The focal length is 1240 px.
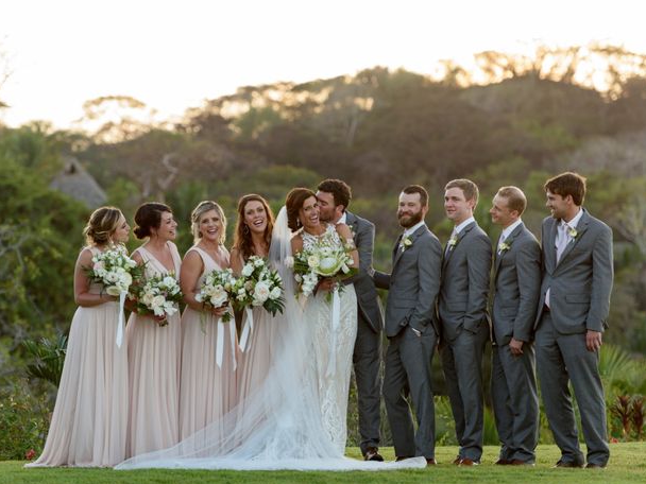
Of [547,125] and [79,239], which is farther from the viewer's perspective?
[547,125]

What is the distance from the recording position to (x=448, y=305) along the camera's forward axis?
35.0 feet

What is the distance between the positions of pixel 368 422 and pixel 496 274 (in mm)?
1726

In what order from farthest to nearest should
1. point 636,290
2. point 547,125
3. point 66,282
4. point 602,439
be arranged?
point 547,125
point 636,290
point 66,282
point 602,439

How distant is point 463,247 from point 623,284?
33826 millimetres

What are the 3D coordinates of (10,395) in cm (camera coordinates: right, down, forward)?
(-393, 193, 1562)

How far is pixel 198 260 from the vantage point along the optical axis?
11.0 m

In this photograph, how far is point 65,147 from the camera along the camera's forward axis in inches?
2610

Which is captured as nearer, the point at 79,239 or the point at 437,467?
the point at 437,467

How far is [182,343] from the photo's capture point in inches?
435

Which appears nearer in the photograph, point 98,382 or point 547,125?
point 98,382

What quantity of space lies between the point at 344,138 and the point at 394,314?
192ft

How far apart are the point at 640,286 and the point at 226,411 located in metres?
38.2

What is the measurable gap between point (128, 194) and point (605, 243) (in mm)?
41460

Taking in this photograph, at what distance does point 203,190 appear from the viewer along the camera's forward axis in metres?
25.6

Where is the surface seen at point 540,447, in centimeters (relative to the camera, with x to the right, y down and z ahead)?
(228, 216, 1307)

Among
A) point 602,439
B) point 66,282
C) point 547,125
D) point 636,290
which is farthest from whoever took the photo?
point 547,125

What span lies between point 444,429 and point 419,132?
5271 cm

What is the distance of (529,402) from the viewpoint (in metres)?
10.4

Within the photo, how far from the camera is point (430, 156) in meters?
64.9

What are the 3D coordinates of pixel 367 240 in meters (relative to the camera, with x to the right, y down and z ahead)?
(0.39, -0.01, 11.10)

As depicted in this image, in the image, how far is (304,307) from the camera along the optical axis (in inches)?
431

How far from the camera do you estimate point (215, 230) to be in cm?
1099
